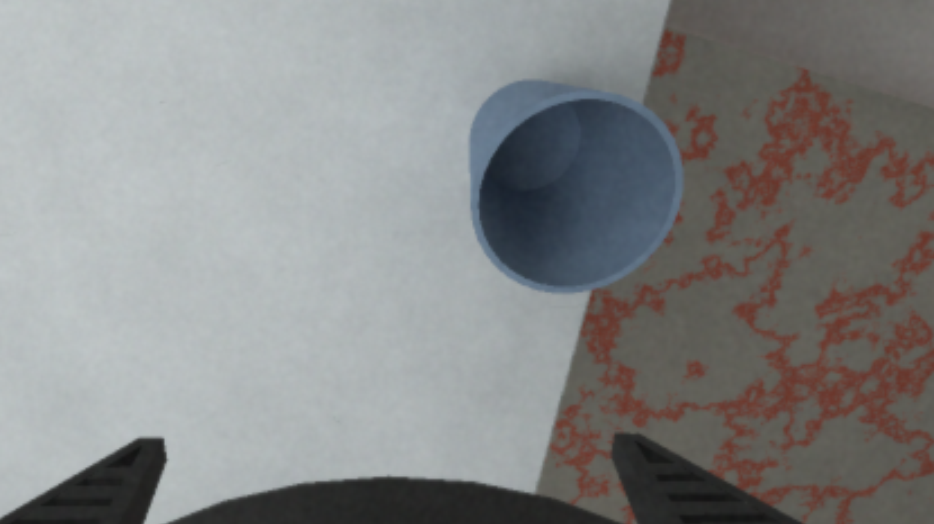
The along-axis distance from the fingertips to the cup works out to 23.9 centimetres.
The lateral move that lines the hand up with the cup is 8.9 centimetres right.
With respect to the fingers, the surface at (x=57, y=345) is located on the left.
By my estimate, the surface at (x=57, y=345) is 40.3 centimetres from the camera.
